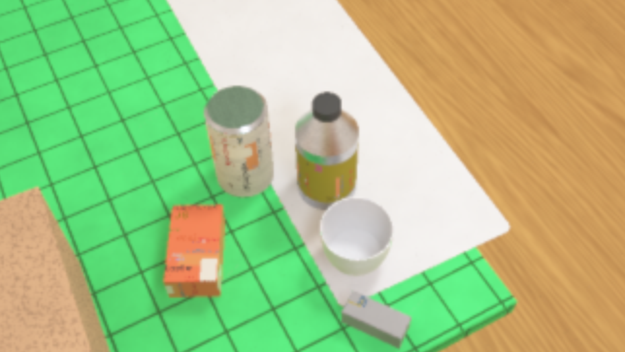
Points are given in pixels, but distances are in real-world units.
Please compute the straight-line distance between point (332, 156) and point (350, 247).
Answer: 0.109 m
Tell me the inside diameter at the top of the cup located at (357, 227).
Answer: 0.072 m
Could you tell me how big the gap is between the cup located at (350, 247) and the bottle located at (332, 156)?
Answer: 0.024 m
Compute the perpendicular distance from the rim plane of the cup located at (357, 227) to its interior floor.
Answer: 0.049 m
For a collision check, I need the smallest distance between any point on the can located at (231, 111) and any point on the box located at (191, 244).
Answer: 0.032 m
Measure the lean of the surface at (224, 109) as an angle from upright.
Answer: 90°
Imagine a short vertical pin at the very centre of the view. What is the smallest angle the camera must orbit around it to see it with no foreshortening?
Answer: 55°
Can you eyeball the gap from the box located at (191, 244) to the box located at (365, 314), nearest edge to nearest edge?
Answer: 0.128 m
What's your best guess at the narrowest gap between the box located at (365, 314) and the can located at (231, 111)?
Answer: 0.166 m
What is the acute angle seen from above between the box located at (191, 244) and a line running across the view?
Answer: 89°
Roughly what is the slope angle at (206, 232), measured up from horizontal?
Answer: 0°
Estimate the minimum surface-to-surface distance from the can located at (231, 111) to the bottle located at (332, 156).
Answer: 0.028 m
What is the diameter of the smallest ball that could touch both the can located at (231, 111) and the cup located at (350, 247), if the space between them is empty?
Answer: 0.092 m
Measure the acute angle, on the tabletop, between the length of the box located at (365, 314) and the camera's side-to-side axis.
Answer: 27°
